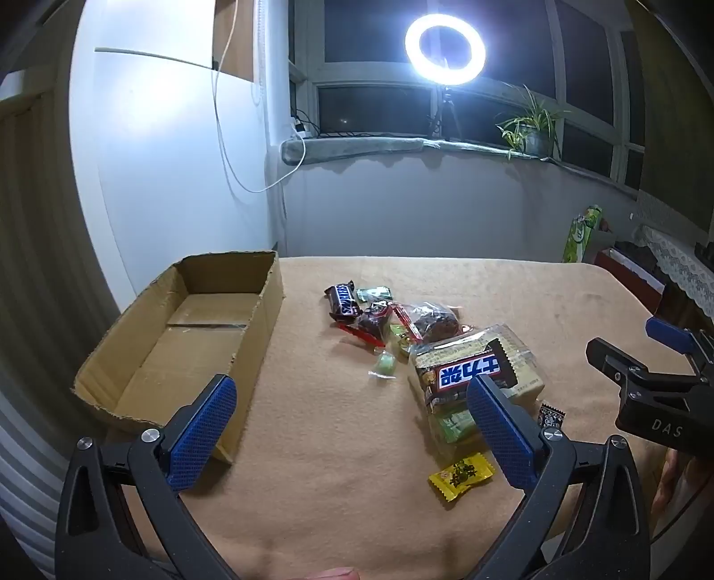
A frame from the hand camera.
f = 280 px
[request] Does pixel (286, 354) sit beyond the 20 inches mark from the camera? Yes or no?
[reply] no
[request] Say whether pixel (523, 374) is located less than 10 inches from the camera that shot this. Yes or no?
[reply] yes
[request] What's the range from the camera to pixel (370, 177)? (in inches)
[reply] 30.0 inches
